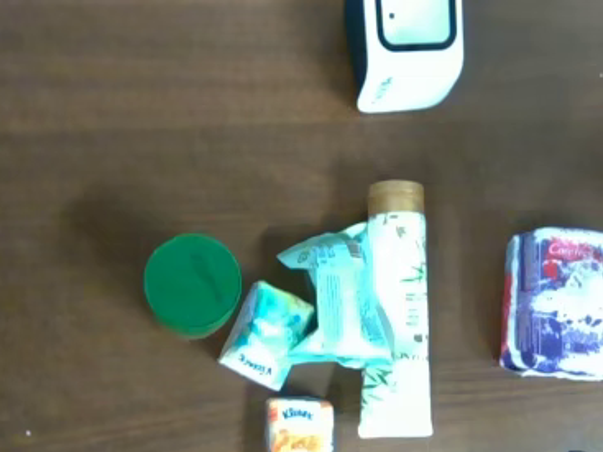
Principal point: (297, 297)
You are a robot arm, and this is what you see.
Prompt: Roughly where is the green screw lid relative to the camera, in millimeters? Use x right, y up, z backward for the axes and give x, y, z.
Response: (-70, 13, -362)

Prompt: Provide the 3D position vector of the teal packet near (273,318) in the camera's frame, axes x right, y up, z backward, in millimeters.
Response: (-18, -16, -419)

